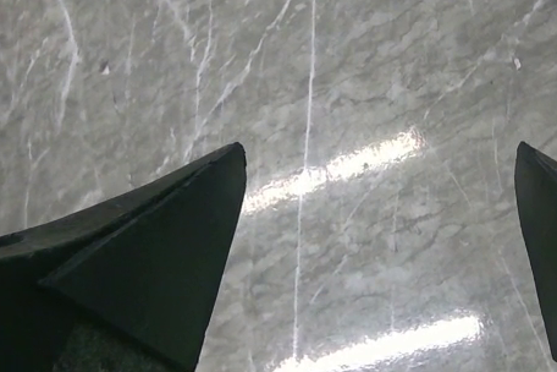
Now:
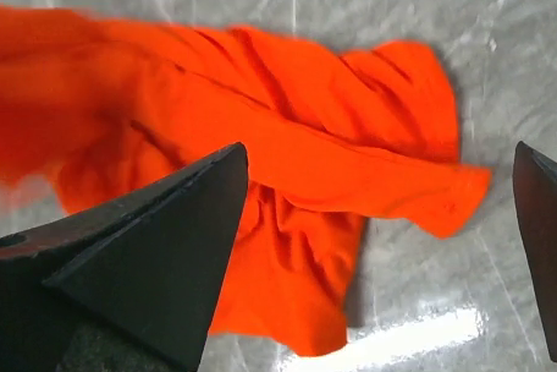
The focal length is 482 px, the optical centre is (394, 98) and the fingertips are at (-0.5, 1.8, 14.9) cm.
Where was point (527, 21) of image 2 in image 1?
[553, 40]
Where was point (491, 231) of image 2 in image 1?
[513, 254]
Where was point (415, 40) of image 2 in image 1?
[438, 57]
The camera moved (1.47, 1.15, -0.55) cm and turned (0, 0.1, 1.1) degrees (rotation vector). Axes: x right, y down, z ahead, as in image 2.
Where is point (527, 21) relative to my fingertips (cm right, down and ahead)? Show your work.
Match in image 1: (553, 40)
Lens distortion: small
With the camera's turn undone = (553, 40) rotated by (0, -0.1, -1.1) degrees = (551, 37)
Shift in x = 551 − 527 = 24 px
Pixels from centre = 551 − 394 = 157 px
Depth = (focal length × move right − pixels from centre × move ahead) / shift = (482 × 1.47 − 157 × (-0.55)) / 24 = (708.54 − (-86.35)) / 24 = 794.89 / 24 = 33.1 cm
Right of the camera = (x − centre x) × depth / focal length = (527 − 394) × 33.1 / 482 = 9.1 cm
Down from the camera = (y − centre y) × depth / focal length = (21 − 98) × 33.1 / 482 = -5.3 cm
Offset = (right, down, depth) − fingertips = (9.1, -5.3, 33.1) − (-0.5, 1.8, 14.9) = (9.6, -7.1, 18.2) cm
Would the fingertips close on that exact spot? no
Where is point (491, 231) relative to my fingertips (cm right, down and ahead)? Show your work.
Match in image 1: (513, 254)
Lens distortion: small
With the camera's turn undone = (513, 254) rotated by (0, -0.1, -1.1) degrees = (515, 252)
Shift in x = 515 − 491 = 24 px
Pixels from centre = 515 − 394 = 121 px
Depth = (focal length × move right − pixels from centre × move ahead) / shift = (482 × 1.47 − 121 × (-0.55)) / 24 = (708.54 − (-66.55)) / 24 = 775.09 / 24 = 32.3 cm
Right of the camera = (x − centre x) × depth / focal length = (491 − 394) × 32.3 / 482 = 6.5 cm
Down from the camera = (y − centre y) × depth / focal length = (231 − 98) × 32.3 / 482 = 8.9 cm
Offset = (right, down, depth) − fingertips = (6.5, 8.9, 32.3) − (-0.5, 1.8, 14.9) = (7.0, 7.1, 17.4) cm
Would the fingertips close on that exact spot? no
